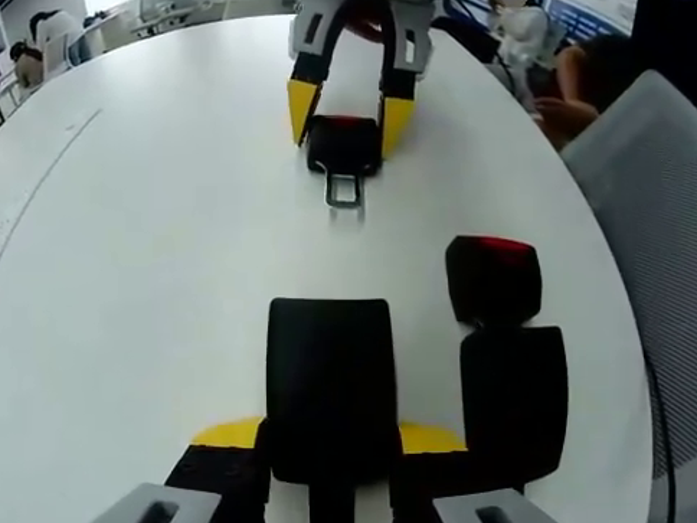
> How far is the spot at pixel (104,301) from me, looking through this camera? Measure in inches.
5.5 in from the camera.
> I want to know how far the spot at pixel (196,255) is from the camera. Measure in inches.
Depth: 6.4 in.
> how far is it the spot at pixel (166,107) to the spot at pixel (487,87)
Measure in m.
Somewhere around 0.408 m.
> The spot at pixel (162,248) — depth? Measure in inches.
The spot at pixel (162,248) sits about 6.5 in away.
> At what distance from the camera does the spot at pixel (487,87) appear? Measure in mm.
It's about 345 mm away.
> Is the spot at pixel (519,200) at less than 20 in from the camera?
yes
